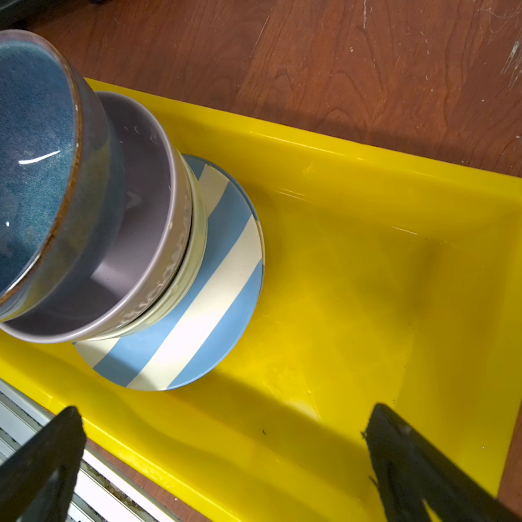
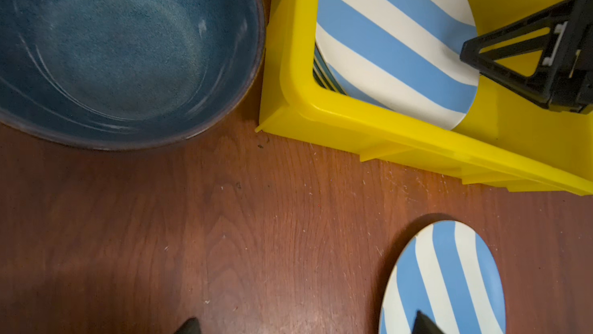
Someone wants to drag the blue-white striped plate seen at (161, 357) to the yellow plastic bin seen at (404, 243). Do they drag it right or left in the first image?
right
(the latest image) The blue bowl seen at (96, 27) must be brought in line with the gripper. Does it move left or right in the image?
right
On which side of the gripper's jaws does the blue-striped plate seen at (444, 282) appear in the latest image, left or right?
right
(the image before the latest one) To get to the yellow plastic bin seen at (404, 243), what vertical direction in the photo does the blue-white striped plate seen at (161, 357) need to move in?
up
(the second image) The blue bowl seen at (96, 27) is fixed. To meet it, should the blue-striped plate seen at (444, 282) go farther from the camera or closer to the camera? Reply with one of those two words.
closer
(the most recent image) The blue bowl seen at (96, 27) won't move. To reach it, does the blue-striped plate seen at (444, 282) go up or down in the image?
up
